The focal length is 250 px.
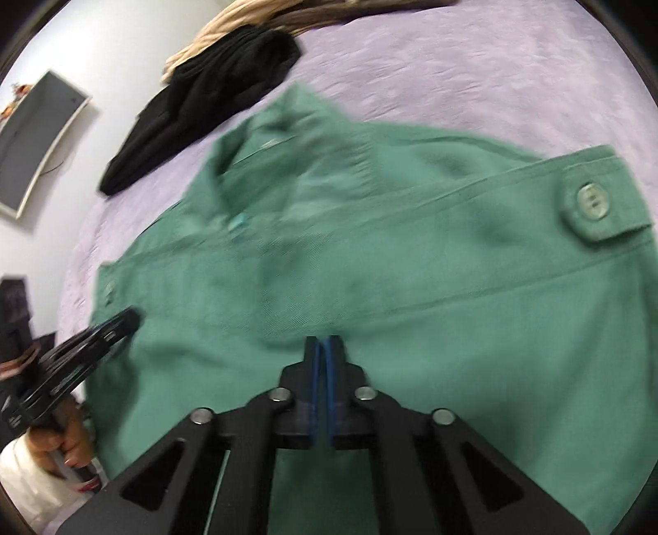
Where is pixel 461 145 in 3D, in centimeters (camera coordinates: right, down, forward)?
(8.2, -8.1, 11.9)

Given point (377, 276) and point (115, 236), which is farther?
point (115, 236)

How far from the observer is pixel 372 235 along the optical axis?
0.116 metres

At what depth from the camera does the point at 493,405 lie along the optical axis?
7.6 cm

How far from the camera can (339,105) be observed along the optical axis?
0.167 meters

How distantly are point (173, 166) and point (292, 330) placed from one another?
27.3 centimetres

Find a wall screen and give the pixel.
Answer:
(37, 139)

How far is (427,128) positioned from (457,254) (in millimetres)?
91

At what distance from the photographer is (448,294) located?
0.319ft

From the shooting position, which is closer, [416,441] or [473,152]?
[416,441]

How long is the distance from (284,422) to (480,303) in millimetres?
88

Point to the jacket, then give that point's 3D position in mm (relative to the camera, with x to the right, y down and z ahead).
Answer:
(411, 288), at (37, 3, 102)

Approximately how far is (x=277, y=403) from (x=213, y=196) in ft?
0.511

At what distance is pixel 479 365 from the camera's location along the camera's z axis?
0.084m

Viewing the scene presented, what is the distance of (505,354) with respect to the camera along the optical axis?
8.1 cm

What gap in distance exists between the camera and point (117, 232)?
27.4 centimetres

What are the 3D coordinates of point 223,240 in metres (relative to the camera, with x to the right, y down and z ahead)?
(-0.063, -0.026, 0.151)

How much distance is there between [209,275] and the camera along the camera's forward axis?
148 mm

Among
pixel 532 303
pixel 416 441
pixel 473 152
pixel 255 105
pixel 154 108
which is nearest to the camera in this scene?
pixel 416 441
